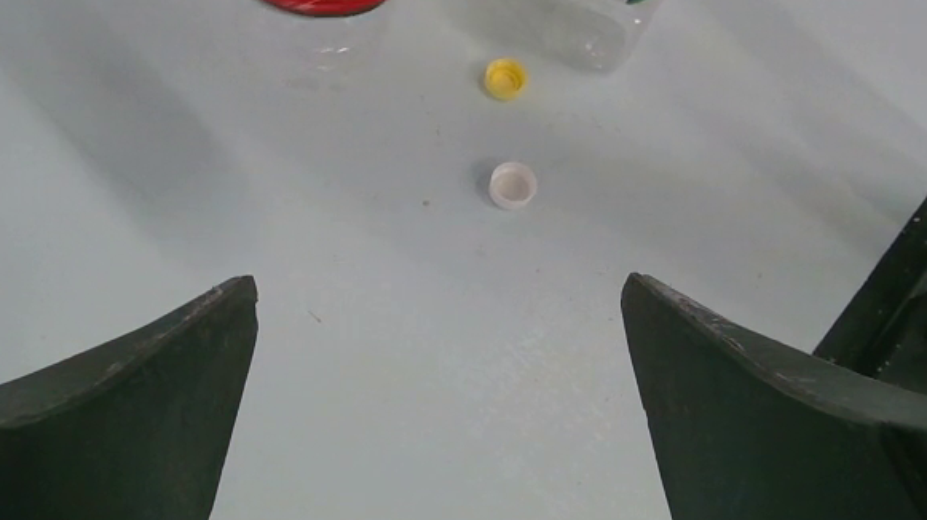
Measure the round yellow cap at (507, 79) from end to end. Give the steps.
True size ≈ 3.1 cm
Edge pixels: (485, 79), (527, 79)
Size in the image = 527 - 485 = 42 px
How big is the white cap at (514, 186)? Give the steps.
True size ≈ 3.3 cm
Edge pixels: (489, 186), (536, 186)
Size in the image = 536 - 489 = 47 px
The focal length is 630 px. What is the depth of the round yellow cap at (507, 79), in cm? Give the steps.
Depth = focal length × true size / size in the image = 630 × 3.1 / 42 = 46.5 cm
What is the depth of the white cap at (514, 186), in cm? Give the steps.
Depth = focal length × true size / size in the image = 630 × 3.3 / 47 = 44.2 cm
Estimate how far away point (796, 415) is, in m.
0.079
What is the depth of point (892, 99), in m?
0.508
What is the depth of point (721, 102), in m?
0.486
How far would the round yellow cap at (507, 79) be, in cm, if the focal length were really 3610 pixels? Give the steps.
Depth = focal length × true size / size in the image = 3610 × 3.1 / 42 = 266.5 cm
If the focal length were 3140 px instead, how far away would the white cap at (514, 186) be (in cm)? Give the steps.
Depth = focal length × true size / size in the image = 3140 × 3.3 / 47 = 220.5 cm
